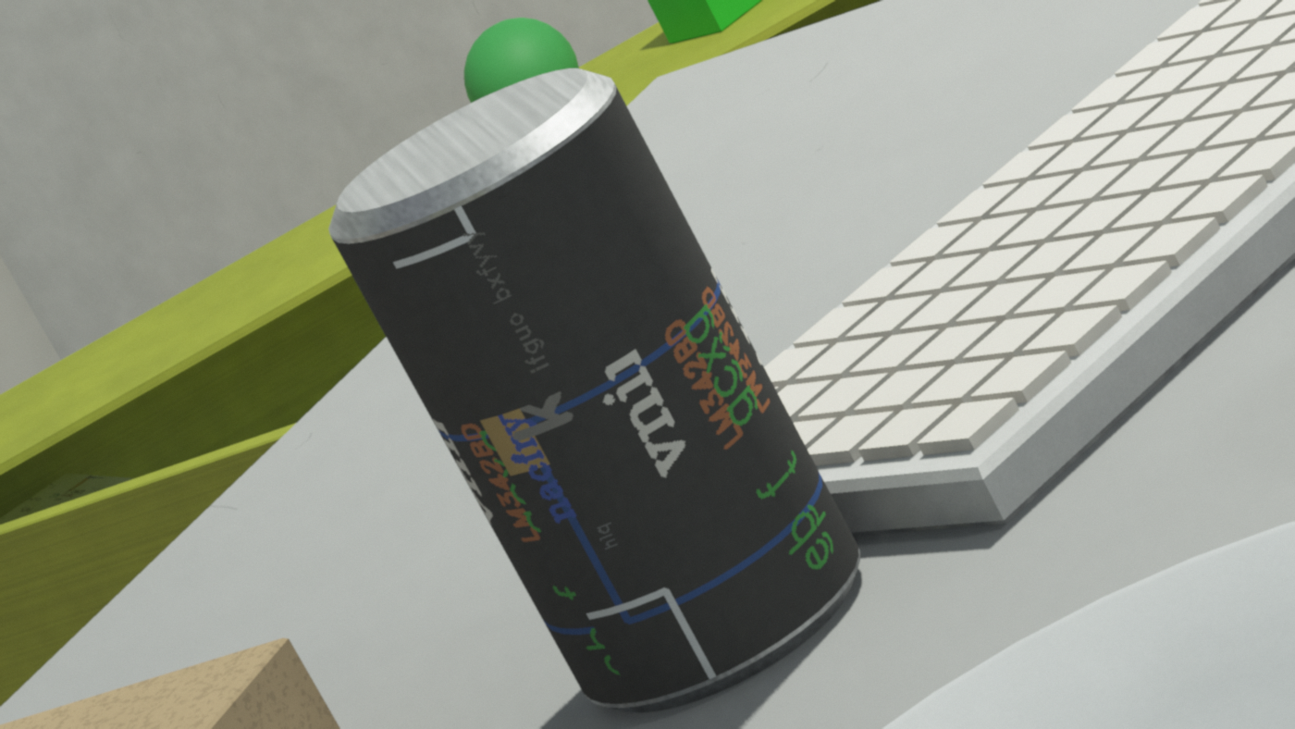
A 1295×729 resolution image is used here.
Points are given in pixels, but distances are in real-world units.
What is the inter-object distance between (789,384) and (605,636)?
12.9 centimetres

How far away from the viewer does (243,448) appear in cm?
209.1

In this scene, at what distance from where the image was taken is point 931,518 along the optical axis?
0.88 metres

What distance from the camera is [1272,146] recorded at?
0.95 m

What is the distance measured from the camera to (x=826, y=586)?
86.1 centimetres

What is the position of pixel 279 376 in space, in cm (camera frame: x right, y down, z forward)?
(-22.1, 0.7, 250.4)

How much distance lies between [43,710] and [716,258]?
0.23m

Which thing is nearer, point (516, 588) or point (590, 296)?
point (590, 296)

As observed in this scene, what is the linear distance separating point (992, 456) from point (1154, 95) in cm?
19.6

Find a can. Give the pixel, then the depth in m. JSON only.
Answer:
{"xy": [598, 391], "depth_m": 0.835}

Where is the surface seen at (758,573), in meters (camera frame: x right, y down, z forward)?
(0.023, 0.043, 0.851)

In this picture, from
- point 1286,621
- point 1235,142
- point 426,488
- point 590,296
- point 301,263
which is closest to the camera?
point 1286,621

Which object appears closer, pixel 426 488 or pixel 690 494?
pixel 690 494

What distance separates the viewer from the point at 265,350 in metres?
2.50

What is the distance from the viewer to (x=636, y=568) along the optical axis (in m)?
0.85

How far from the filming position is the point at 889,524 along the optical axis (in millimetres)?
890

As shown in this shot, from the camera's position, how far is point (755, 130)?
4.145 feet

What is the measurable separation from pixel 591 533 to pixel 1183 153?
210 mm
